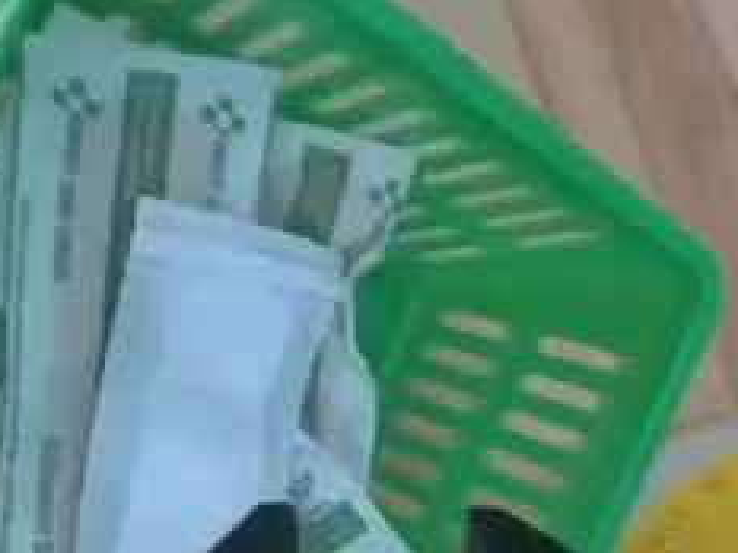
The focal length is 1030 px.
The photo places the white packet located at <208, 395> at a depth of 14.5 centimeters.
The photo places the green bin located at <666, 271> at a depth of 15.7 centimeters.
Measured point to point, the point at <87, 125> and the white packet located at <208, 395> are 4.1 centimeters apart.
Of the two, the point at <510, 20> and the point at <68, 535>, the one nearest the camera is the point at <68, 535>.
